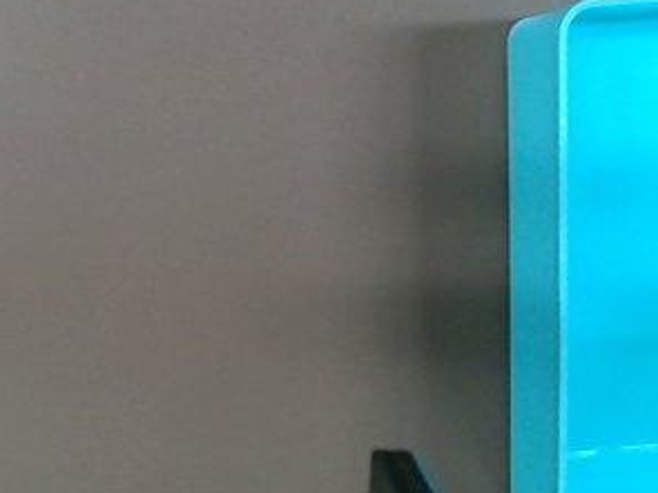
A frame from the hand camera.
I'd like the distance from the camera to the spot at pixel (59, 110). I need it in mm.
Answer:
463 millimeters
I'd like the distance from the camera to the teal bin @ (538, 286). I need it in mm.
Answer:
458 millimeters
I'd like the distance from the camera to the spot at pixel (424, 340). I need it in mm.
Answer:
523 millimeters
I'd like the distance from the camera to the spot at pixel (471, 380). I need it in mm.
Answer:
533 millimeters
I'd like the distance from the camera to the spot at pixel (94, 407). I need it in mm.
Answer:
511 millimeters
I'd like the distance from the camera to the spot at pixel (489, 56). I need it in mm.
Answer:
485 millimeters
